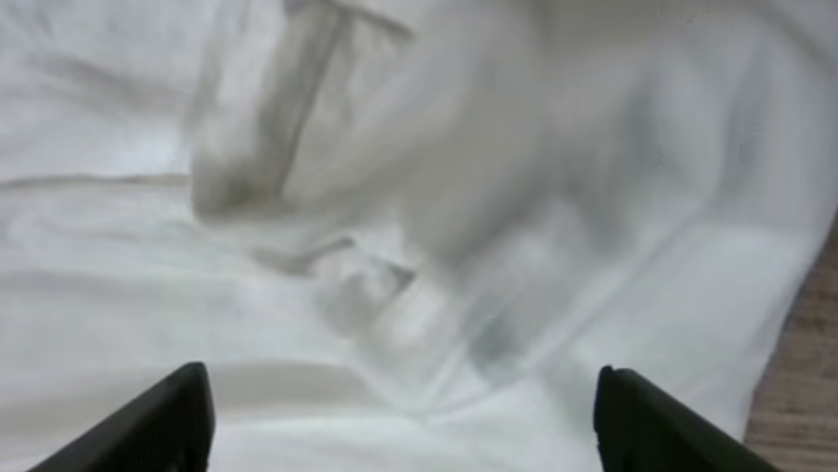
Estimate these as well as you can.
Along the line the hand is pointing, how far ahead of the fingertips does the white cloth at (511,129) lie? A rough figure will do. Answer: 8 centimeters
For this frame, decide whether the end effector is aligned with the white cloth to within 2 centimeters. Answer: No
